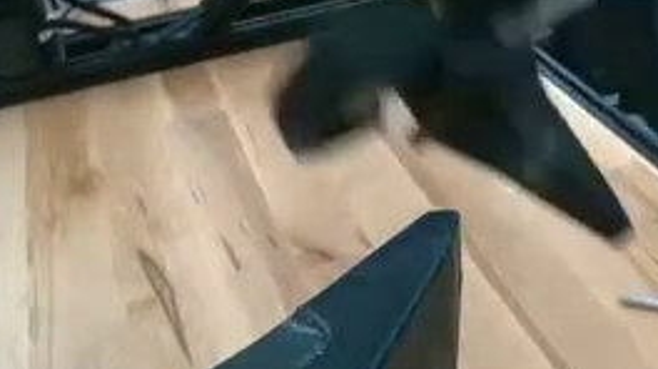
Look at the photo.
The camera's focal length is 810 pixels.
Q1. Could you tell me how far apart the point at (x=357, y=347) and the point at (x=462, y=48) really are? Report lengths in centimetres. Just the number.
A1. 18.6

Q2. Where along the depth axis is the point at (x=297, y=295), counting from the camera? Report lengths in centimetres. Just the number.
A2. 45.1

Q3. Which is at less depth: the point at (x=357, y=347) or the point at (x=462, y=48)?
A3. point at (x=357, y=347)

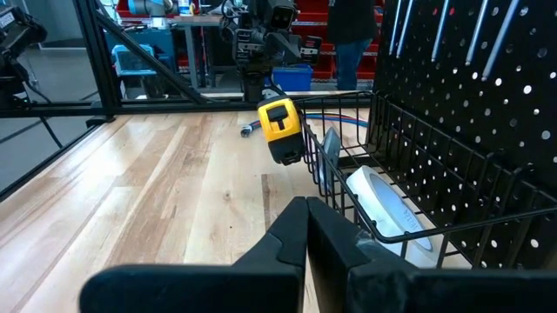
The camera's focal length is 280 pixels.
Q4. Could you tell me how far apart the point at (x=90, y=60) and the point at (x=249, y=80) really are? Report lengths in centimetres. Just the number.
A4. 37.1

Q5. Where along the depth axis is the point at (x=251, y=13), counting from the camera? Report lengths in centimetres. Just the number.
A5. 58.0

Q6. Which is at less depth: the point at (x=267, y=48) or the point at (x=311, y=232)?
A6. point at (x=311, y=232)

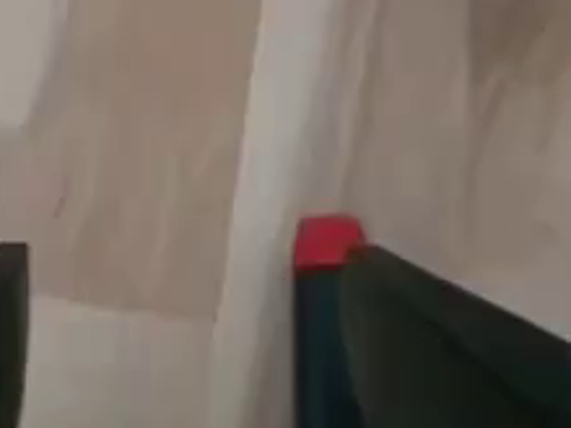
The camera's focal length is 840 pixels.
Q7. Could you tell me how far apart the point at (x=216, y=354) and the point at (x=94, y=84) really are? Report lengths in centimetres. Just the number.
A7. 6.5

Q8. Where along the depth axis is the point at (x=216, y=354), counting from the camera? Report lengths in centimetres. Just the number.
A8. 16.8

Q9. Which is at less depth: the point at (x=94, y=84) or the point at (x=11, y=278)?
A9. point at (x=11, y=278)

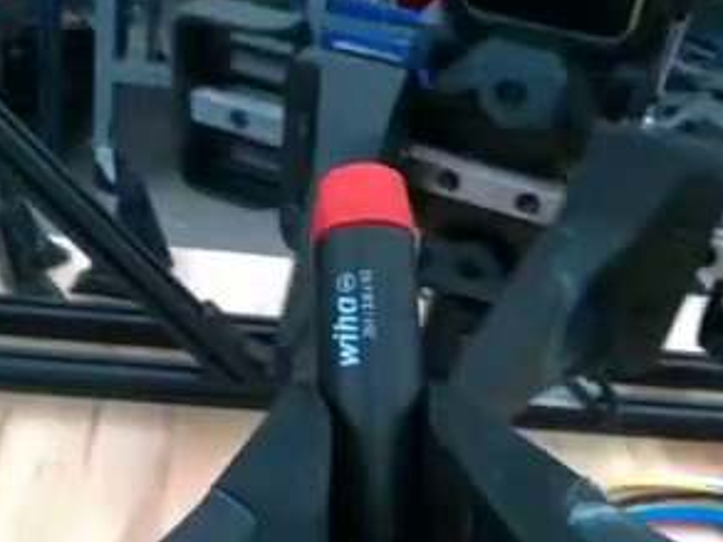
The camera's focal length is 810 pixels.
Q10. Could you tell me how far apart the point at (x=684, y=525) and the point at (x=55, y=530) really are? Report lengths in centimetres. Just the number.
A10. 34.7

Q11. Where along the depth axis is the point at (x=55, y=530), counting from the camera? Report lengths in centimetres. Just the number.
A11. 38.3

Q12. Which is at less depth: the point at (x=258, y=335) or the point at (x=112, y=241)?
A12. point at (x=112, y=241)

